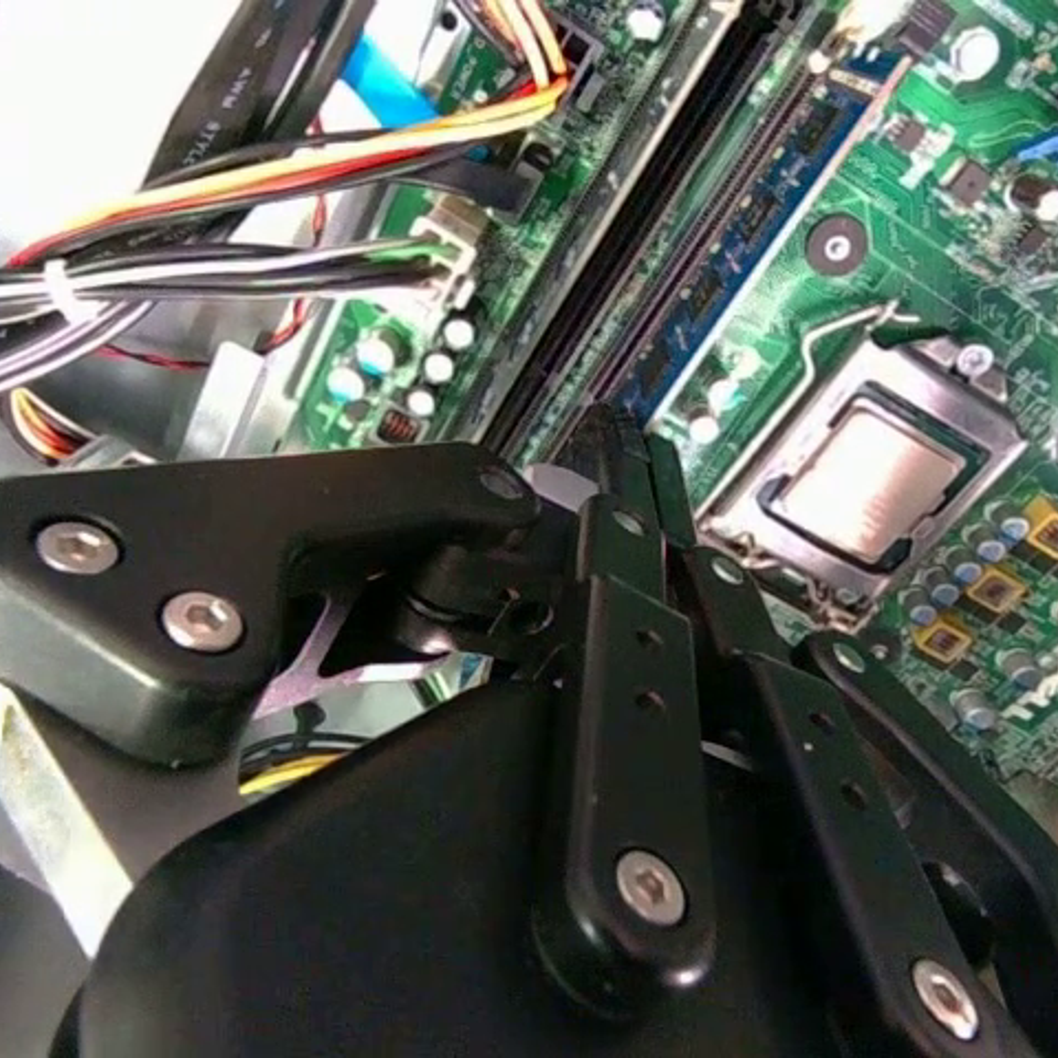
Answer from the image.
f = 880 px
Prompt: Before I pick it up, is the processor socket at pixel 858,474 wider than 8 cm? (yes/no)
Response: no

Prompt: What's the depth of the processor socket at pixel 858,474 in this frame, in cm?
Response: 19.2 cm

